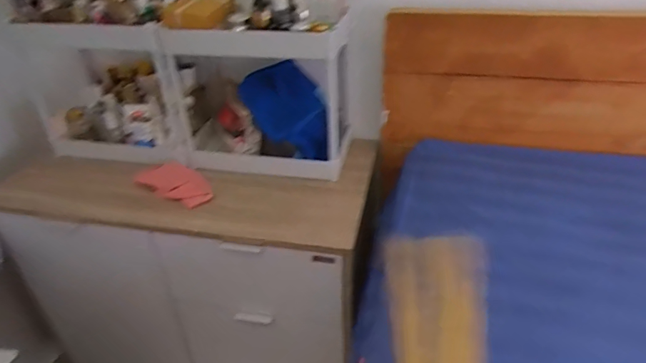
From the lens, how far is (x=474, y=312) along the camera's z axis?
0.605 meters

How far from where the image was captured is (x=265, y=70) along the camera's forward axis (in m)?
0.967

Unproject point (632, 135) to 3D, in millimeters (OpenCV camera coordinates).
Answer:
(627, -93, 896)

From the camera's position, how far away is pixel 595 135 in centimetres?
90.8

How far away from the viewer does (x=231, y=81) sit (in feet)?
3.301

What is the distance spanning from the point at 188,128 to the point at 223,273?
14.54 inches

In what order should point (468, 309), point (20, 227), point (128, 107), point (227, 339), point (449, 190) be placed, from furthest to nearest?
point (227, 339) > point (128, 107) > point (20, 227) > point (449, 190) > point (468, 309)

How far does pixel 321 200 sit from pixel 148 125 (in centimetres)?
43.8

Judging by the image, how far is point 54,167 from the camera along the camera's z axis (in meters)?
1.120

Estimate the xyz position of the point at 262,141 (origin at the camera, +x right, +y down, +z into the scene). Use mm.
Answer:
(-127, -84, 940)

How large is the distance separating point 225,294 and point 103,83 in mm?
651

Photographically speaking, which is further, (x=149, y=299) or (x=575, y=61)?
(x=149, y=299)

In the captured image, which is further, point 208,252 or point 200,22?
point 208,252

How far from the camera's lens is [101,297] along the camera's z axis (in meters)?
1.057

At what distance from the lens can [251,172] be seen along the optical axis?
100.4 centimetres

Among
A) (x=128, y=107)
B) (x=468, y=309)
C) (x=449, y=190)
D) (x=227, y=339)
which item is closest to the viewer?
(x=468, y=309)

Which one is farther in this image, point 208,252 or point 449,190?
point 208,252

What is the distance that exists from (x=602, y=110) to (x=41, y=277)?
1.230 meters

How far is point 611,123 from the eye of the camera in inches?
34.92

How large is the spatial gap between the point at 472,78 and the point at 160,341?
0.990 metres

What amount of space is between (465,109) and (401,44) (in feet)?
0.639

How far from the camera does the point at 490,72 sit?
870 millimetres

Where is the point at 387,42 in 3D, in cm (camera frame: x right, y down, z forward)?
(12.5, -26.7, 85.5)
